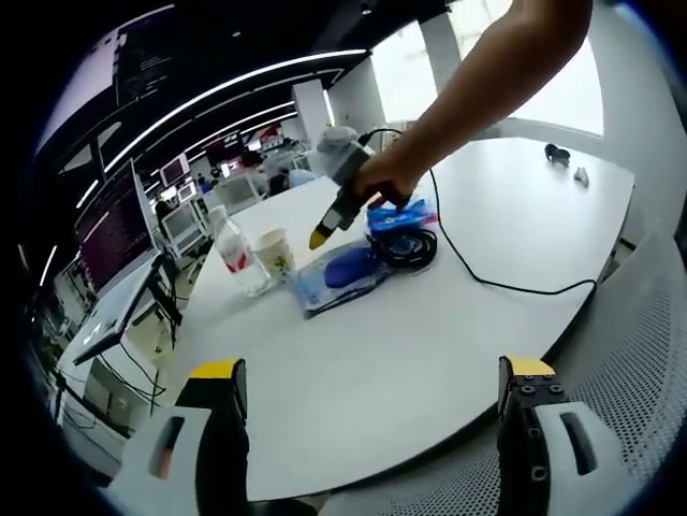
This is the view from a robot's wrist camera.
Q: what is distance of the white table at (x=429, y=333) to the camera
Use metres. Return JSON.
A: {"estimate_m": 0.253}
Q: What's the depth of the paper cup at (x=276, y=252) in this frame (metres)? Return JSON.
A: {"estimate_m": 0.371}
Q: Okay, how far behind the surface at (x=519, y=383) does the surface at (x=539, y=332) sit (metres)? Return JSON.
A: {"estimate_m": 0.129}
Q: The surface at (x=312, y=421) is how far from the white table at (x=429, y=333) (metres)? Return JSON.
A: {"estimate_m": 0.166}
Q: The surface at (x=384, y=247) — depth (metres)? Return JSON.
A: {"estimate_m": 0.375}
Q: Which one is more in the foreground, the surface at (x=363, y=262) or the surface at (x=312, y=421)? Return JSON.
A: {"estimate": "surface at (x=312, y=421)"}
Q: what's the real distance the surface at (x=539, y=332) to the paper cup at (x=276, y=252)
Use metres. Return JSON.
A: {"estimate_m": 0.410}
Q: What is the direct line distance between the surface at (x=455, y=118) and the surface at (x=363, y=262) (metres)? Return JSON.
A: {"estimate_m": 0.259}
